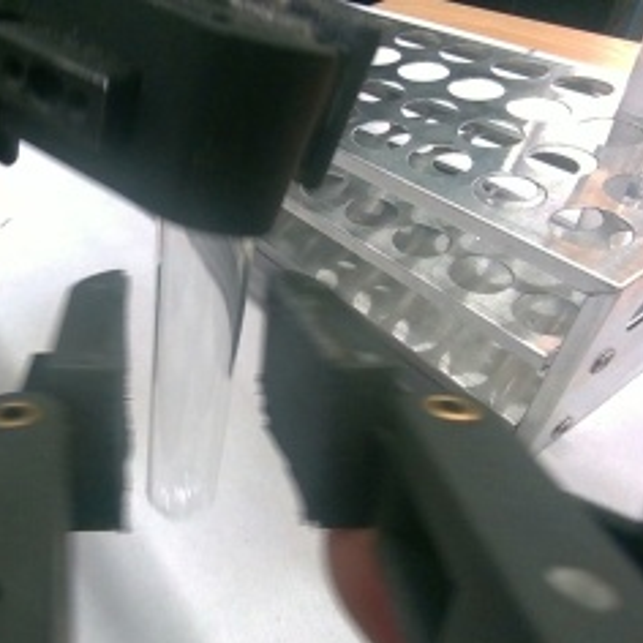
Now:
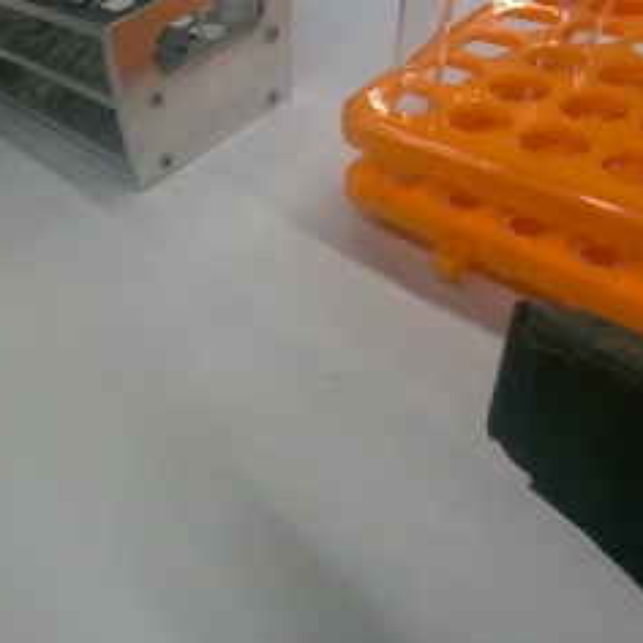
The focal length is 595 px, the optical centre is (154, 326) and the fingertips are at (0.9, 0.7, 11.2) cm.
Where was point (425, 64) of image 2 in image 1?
out of view
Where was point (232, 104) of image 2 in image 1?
out of view
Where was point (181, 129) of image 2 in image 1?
[599, 387]
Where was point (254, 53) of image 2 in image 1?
out of view
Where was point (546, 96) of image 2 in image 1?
out of view
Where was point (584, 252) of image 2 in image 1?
out of view
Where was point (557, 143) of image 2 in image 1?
out of view
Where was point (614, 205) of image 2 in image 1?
out of view
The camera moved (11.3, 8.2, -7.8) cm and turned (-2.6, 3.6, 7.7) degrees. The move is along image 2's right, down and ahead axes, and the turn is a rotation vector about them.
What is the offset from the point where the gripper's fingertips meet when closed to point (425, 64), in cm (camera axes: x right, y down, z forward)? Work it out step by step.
Same point in image 1: out of view, so can't triangulate
Estimated depth ~ 19.5 cm
Right of the camera ~ 9.0 cm
Down from the camera ~ -8.7 cm
Offset = (right, down, depth) - fingertips = (9.0, -8.7, 19.5) - (0.9, 0.7, 11.2) = (8.1, -9.4, 8.3) cm
If I closed now, would that point be between the fingertips? no
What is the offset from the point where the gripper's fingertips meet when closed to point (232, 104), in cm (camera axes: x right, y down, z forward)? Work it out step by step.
Same point in image 1: out of view, so can't triangulate
Estimated depth ~ 27.9 cm
Right of the camera = (x - centre x) * depth / focal length = (232 - 154) * 27.9 / 595 = 3.7 cm
Down from the camera = (y - centre y) * depth / focal length = (104 - 326) * 27.9 / 595 = -10.4 cm
Offset = (right, down, depth) - fingertips = (3.7, -10.4, 27.9) - (0.9, 0.7, 11.2) = (2.8, -11.1, 16.7) cm
If I closed now, would that point be between the fingertips? no
